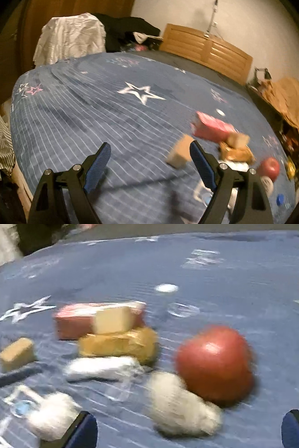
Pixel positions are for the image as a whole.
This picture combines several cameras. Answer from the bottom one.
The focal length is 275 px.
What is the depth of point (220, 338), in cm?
23.1
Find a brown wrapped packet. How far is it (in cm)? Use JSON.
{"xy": [118, 343], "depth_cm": 29.4}
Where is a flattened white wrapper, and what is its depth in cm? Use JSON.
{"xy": [100, 367], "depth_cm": 28.2}
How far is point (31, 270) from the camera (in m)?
0.77
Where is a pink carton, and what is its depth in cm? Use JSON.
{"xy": [81, 319], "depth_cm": 34.9}
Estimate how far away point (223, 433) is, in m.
0.21
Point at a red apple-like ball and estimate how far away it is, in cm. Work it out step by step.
Pixel: (216, 363)
Edges: (197, 334), (240, 401)
Size in the image = √((240 − 197)² + (401 − 334)²) = 80 px
Real size ≈ 7.0 cm
Depth = focal length × real size / size in the image = 275 × 7.0 / 80 = 24.1 cm
